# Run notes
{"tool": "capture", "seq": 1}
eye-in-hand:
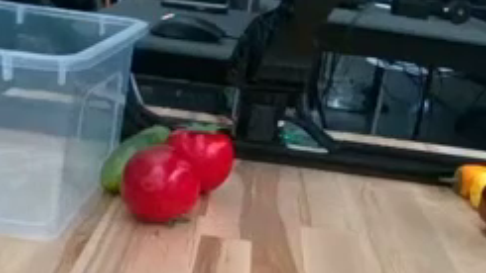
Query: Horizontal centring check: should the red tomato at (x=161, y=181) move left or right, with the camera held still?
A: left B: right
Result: B
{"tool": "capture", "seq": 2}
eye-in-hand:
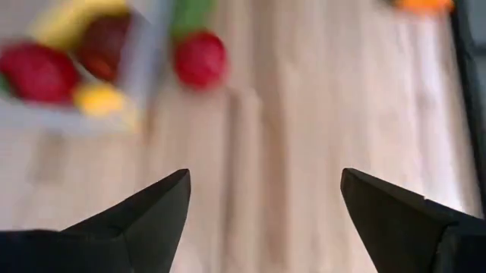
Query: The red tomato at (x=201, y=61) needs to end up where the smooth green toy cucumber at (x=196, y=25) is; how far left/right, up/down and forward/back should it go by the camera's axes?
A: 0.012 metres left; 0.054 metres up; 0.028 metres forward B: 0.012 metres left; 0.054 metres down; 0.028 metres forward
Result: A
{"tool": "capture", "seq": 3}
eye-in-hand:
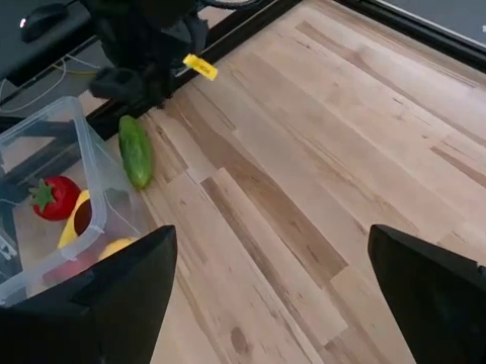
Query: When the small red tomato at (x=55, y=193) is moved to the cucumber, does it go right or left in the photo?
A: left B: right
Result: B
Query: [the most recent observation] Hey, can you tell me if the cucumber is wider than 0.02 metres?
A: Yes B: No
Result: A
